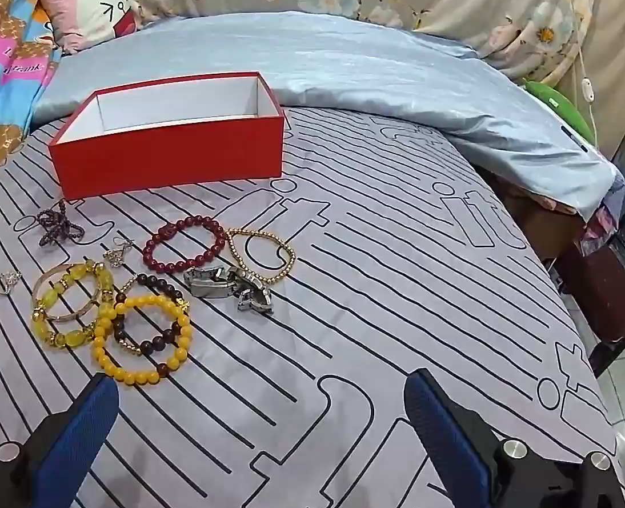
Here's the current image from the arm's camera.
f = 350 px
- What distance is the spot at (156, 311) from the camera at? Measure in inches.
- Looks like 8.7 in.
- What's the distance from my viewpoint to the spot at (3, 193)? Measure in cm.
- Estimated at 29.7 cm.
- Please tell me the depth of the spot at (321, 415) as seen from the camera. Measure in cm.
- Roughly 18.4 cm from the viewpoint.
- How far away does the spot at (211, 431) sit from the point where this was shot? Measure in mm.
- The depth is 168 mm.
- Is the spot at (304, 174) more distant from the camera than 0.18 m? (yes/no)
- Yes.
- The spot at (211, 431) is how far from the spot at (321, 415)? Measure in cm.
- Roughly 6.1 cm in a straight line.
